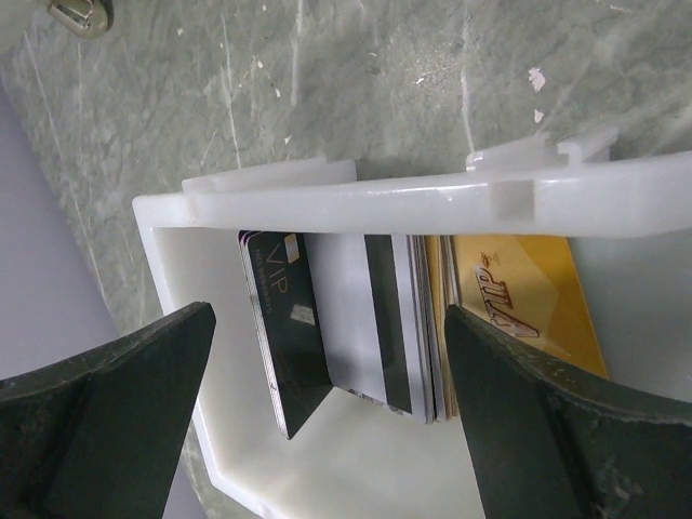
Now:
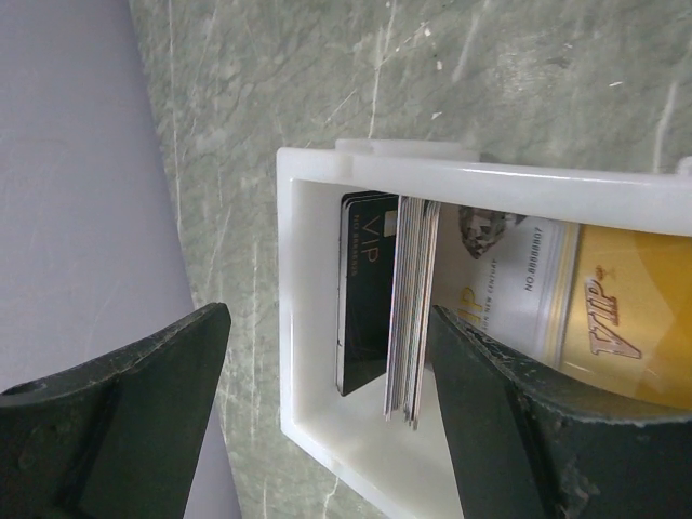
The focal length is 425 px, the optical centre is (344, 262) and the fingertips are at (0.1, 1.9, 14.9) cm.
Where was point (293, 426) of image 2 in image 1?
[220, 481]
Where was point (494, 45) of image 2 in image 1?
[316, 66]
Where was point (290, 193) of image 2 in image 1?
[154, 243]
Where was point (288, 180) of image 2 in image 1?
[148, 230]
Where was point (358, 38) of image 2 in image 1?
[205, 81]
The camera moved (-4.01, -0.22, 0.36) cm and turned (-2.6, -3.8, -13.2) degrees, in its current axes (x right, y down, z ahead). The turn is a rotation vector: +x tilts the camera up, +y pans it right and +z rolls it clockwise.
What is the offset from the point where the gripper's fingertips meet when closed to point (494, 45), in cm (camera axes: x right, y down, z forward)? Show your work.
In image 1: (316, 66)
Lens distortion: small
Without the rotation = (316, 66) rotated by (2.6, 3.8, 13.2) degrees = (392, 44)
Disparity in x = 392 - 494 = -102 px
Pixels from centre = 392 - 344 = 48 px
Depth = (focal length · move right - pixels from centre · move ahead) / disparity = (425 · (-4.01) - 48 · 0.36) / (-102) = (-1704.25 - 17.28) / (-102) = -1721.53 / (-102) = 16.9 cm
Right of the camera = (x - centre x) · depth / focal length = (494 - 344) · 16.9 / 425 = 6.0 cm
Down from the camera = (y - centre y) · depth / focal length = (45 - 262) · 16.9 / 425 = -8.6 cm
Offset = (right, down, depth) - fingertips = (6.0, -8.6, 16.9) - (0.1, 1.9, 14.9) = (5.9, -10.5, 2.0) cm
Between the fingers? no
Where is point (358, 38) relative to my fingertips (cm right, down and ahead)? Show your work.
In image 1: (205, 81)
Lens distortion: small
Without the rotation = (205, 81) rotated by (2.6, 3.8, 13.2) degrees = (280, 37)
Disparity in x = 280 - 358 = -78 px
Pixels from centre = 280 - 344 = -64 px
Depth = (focal length · move right - pixels from centre · move ahead) / disparity = (425 · (-4.01) - (-64) · 0.36) / (-78) = (-1704.25 - (-23.04)) / (-78) = -1681.21 / (-78) = 21.6 cm
Right of the camera = (x - centre x) · depth / focal length = (358 - 344) · 21.6 / 425 = 0.7 cm
Down from the camera = (y - centre y) · depth / focal length = (38 - 262) · 21.6 / 425 = -11.4 cm
Offset = (right, down, depth) - fingertips = (0.7, -11.4, 21.6) - (0.1, 1.9, 14.9) = (0.6, -13.3, 6.7) cm
Between the fingers? no
